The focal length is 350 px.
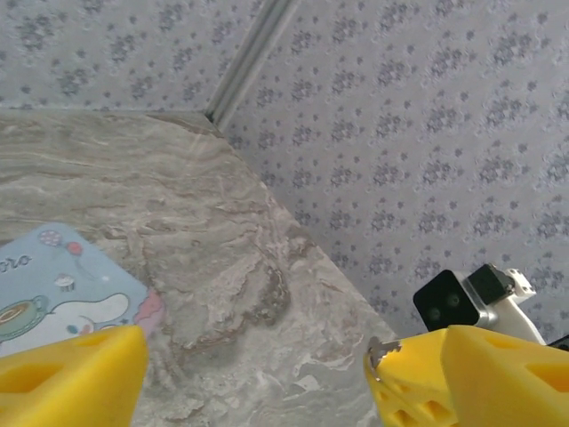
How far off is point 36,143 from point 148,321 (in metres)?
0.306

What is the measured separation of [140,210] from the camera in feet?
1.517

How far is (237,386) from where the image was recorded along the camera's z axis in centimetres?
37.9

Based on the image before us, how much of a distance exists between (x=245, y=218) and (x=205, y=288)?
0.550ft

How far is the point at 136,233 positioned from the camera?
0.436 metres

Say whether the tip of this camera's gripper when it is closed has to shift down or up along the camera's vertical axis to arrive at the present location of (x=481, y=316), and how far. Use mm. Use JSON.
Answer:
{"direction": "down", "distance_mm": 28}

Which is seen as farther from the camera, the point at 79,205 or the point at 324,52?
the point at 324,52

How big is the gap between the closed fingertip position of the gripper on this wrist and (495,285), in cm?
18.3

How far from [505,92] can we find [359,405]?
1.611 feet

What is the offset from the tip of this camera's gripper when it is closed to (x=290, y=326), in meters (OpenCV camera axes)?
(0.001, 0.120, 0.387)

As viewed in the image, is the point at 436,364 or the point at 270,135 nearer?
the point at 436,364

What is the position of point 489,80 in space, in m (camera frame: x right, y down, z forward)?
(0.300, -0.200, 0.517)

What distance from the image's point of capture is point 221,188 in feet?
1.960

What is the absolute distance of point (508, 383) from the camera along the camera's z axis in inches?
2.61

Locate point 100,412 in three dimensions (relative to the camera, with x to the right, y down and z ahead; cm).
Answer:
(-4.0, 4.2, 7.3)

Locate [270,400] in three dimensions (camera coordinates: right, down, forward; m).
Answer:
(-0.020, 0.210, 0.390)

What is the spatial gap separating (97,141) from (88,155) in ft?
0.114

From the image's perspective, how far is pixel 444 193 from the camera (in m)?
0.585

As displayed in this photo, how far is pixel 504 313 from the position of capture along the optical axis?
0.217 m

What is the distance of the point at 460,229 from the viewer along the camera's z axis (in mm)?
584

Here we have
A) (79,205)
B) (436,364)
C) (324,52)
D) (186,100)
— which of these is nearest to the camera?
(436,364)

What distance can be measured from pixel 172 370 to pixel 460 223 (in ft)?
1.604

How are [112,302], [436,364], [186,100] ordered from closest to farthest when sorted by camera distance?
[436,364] → [112,302] → [186,100]

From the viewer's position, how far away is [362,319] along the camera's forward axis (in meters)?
0.582

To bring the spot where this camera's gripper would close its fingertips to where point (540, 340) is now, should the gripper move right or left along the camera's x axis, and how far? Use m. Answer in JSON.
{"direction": "right", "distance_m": 0.144}

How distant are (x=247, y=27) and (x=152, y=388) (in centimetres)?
62.4

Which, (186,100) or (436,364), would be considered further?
(186,100)
